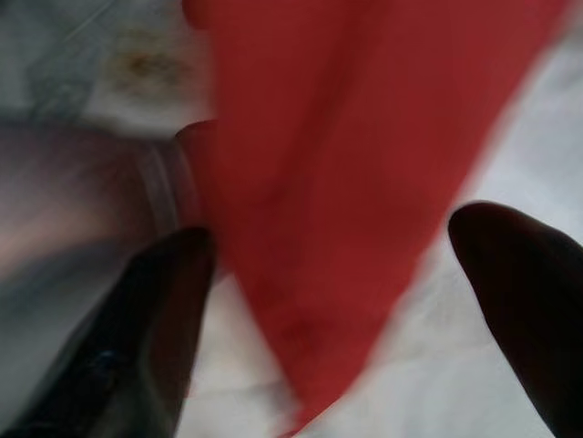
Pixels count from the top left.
How far do you reckon the point at [38, 41] is from the point at [562, 411]? (Unit: millimetres) Leave out the unit.

1104

What's the depth to the point at [495, 207]? (Unit: millimetres) Leave out the unit.

94

Please report the distance between the lens and the point at [562, 411]. (Unit: millimetres) Leave out the unit.

63

I need to know if the point at [490, 296] is closer than 100 mm to the camera. Return a boolean.

True

Depth estimate for the point at [530, 262], please. (Unit: millimetres) Leave out the unit.

70

